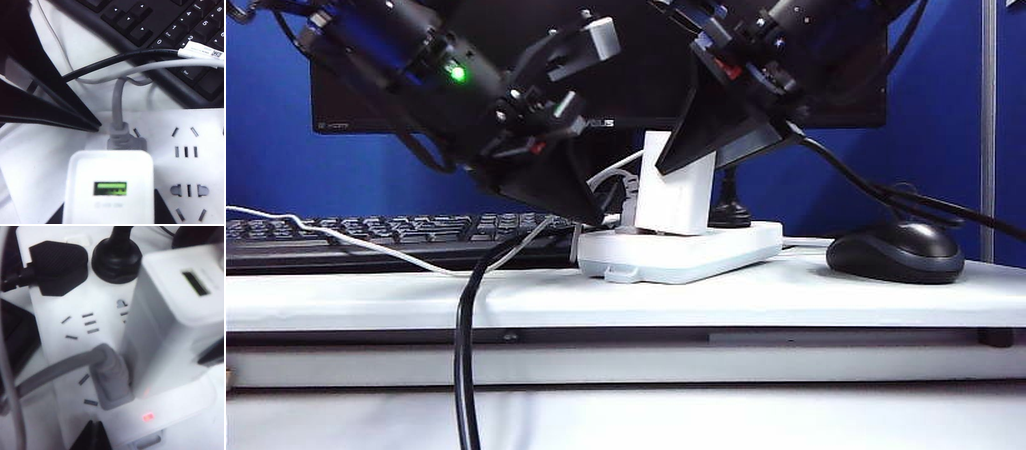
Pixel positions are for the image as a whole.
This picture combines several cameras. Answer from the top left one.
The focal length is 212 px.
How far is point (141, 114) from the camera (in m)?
0.16
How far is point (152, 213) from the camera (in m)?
0.07
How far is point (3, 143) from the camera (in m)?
0.20
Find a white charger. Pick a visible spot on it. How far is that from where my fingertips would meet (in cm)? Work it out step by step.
Where the fingertips would meet: at (115, 194), depth ≈ 9.6 cm
White charger: at (107, 189), depth ≈ 7.7 cm
Ahead = object depth - fingertip depth = 7.7 - 9.6 = -1.9 cm
Right of the fingertips ≈ -0.1 cm
Down from the fingertips ≈ -0.9 cm
Total distance = √(ahead² + right² + down²) = √((-1.9)² + (-0.1)² + (-0.9)²) = 2.1 cm
